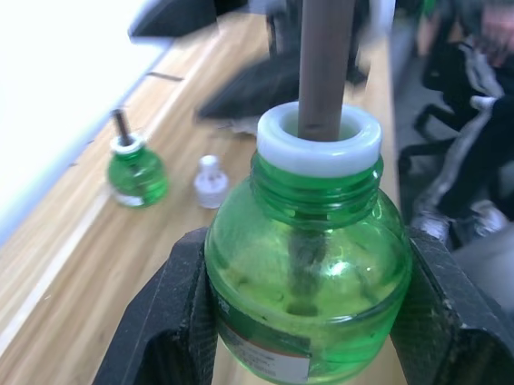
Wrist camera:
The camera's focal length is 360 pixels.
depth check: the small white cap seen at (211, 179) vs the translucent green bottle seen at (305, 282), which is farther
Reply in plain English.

Of the small white cap seen at (211, 179) and the translucent green bottle seen at (305, 282), the one farther from the camera is the small white cap.

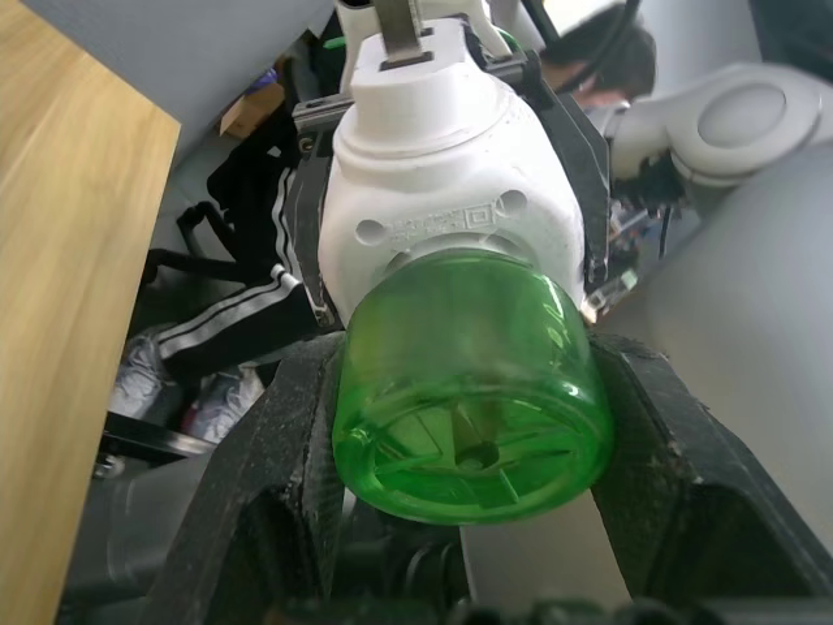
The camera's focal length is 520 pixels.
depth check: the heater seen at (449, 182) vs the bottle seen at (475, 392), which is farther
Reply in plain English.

Of the heater seen at (449, 182) and the bottle seen at (475, 392), the one farther from the camera is the heater.

